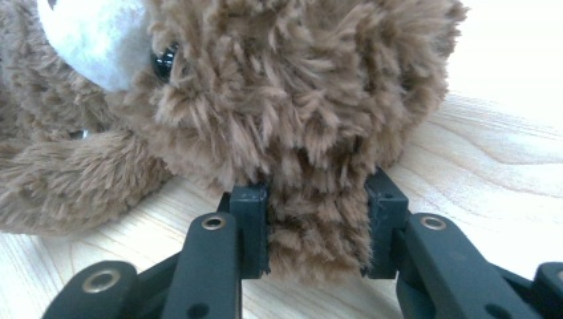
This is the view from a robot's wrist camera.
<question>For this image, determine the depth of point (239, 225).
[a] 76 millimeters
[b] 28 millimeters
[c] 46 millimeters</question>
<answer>[a]</answer>
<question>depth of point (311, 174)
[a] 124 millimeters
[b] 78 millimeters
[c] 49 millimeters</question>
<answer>[b]</answer>
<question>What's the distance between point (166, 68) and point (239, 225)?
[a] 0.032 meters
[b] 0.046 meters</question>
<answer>[b]</answer>
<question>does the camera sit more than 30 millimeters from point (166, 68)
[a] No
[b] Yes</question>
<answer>[b]</answer>
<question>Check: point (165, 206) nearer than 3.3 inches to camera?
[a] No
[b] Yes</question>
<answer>[a]</answer>
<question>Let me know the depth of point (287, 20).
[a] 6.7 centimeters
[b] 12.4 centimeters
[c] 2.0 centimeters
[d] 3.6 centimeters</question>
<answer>[a]</answer>
